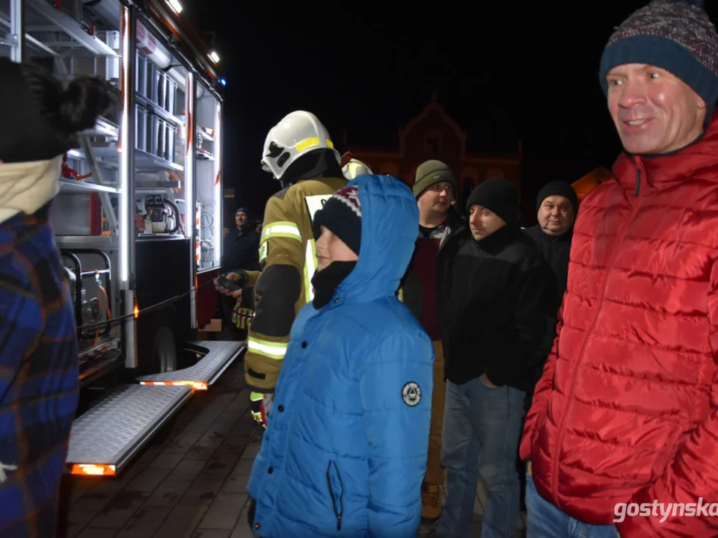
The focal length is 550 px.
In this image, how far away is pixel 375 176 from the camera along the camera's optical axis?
5.97ft

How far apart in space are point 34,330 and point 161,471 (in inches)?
135

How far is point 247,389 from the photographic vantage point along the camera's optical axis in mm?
6549

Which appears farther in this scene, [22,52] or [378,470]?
[22,52]

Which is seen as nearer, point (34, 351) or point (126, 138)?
point (34, 351)

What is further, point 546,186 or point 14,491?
point 546,186

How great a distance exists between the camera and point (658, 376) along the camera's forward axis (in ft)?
4.29

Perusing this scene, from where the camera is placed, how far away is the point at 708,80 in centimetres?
143

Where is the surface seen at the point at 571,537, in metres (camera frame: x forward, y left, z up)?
(1.51, -0.59, -0.74)

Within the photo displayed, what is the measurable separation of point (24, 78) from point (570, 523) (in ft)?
6.04

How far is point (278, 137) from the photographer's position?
9.56 feet

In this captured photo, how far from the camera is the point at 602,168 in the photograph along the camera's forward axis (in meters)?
29.7

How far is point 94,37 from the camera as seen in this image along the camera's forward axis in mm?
4197

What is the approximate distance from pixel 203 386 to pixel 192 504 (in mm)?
1274

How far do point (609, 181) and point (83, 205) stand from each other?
5.62 m

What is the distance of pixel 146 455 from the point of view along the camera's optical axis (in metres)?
4.63

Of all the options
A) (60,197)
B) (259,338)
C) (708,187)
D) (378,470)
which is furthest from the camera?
(60,197)

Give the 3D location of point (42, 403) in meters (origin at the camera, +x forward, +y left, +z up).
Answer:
(1.37, 0.79, -0.33)

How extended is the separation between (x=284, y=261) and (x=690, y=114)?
5.40 feet

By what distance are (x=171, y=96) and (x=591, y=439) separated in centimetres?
586

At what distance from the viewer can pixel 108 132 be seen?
426 cm

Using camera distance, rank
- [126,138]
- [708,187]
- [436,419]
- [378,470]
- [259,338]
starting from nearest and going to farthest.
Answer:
[708,187]
[378,470]
[259,338]
[436,419]
[126,138]

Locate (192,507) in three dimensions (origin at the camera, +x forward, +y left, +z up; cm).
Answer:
(374, 113, -162)
